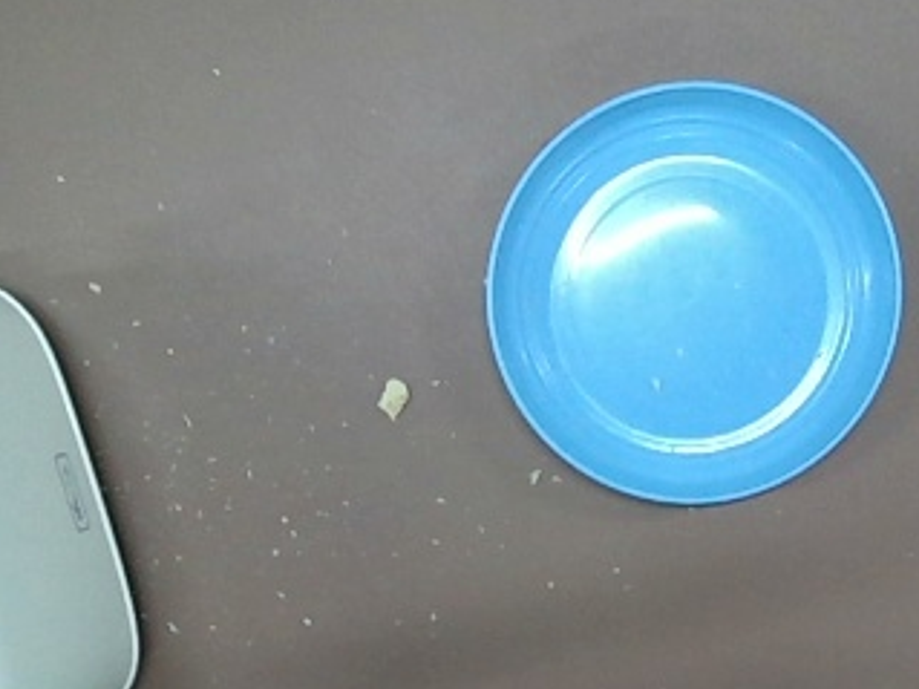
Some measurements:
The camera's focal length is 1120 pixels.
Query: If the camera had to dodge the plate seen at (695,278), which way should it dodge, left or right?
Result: left
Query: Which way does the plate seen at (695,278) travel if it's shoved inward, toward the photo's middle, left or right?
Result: left
